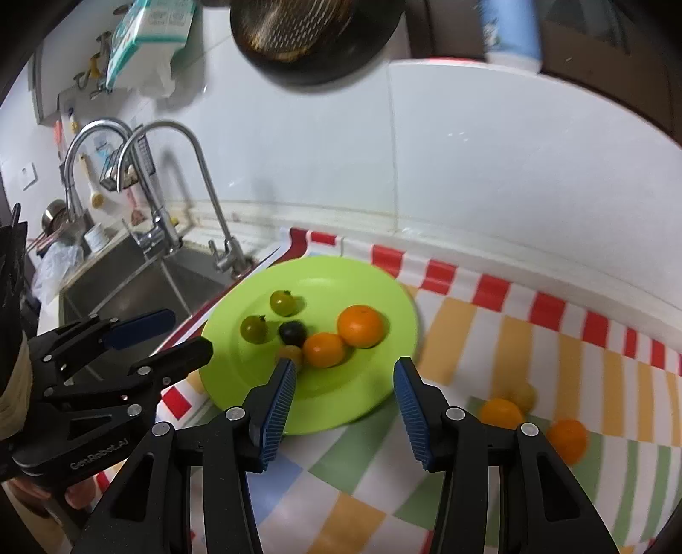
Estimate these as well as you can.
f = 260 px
Tell me how far into the scene the large orange mandarin @ (361, 326) sits, measured from the camera. Give it in inches. Round it. 8 inches.
Kindly provide the distance between the spot at pixel (278, 186) and the spot at pixel (320, 348). Give it in inches. Round it. 11 inches.
How far is the spot at pixel (309, 245) located from the spot at pixel (528, 161)? Give it in inches. Round it. 12 inches.
depth of the smaller orange mandarin @ (324, 350)
Give it in inches. Round it. 8 inches.
